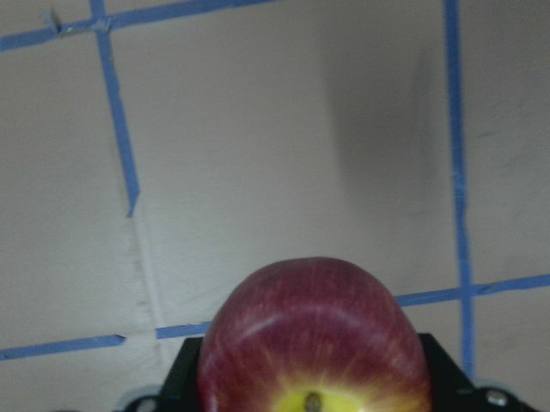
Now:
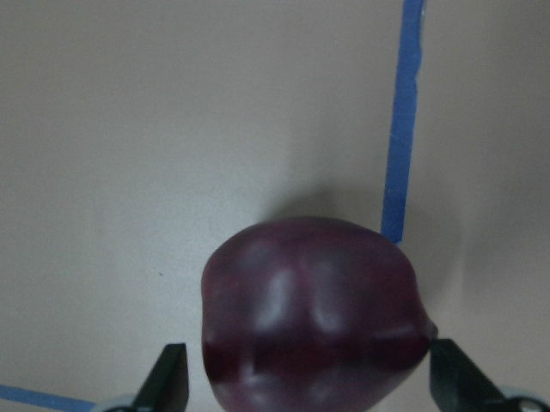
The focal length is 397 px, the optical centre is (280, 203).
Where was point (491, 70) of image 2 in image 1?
[157, 85]
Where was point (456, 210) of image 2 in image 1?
[163, 167]
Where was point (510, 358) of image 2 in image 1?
[220, 246]
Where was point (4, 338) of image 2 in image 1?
out of view
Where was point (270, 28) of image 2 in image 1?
[27, 82]
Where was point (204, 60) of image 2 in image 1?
out of view
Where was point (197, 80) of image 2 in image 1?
out of view
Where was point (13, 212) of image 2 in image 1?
out of view
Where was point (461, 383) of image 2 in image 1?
on the gripper
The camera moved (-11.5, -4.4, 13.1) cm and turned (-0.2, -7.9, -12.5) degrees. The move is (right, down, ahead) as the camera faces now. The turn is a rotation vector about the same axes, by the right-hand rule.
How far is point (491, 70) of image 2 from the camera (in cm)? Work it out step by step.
Same point in image 1: (157, 85)
Lens distortion: small
With the camera's turn undone = (157, 85) rotated by (0.2, 7.9, 12.5) degrees = (242, 69)
Parallax in x = 242 - 491 = -249 px
Pixels from centre = 242 - 280 = -38 px
Depth = (focal length * move right - pixels from centre * move ahead) / parallax = (397 * (-11.5) - (-38) * 13.1) / (-249) = (-4565.5 - (-497.8)) / (-249) = -4067.7 / (-249) = 16.3 cm
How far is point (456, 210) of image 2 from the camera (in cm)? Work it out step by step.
Same point in image 1: (163, 167)
Lens distortion: small
With the camera's turn undone = (163, 167) rotated by (0.2, 7.9, 12.5) degrees = (230, 149)
Parallax in x = 230 - 456 = -226 px
Pixels from centre = 230 - 280 = -50 px
Depth = (focal length * move right - pixels from centre * move ahead) / parallax = (397 * (-11.5) - (-50) * 13.1) / (-226) = (-4565.5 - (-655)) / (-226) = -3910.5 / (-226) = 17.3 cm
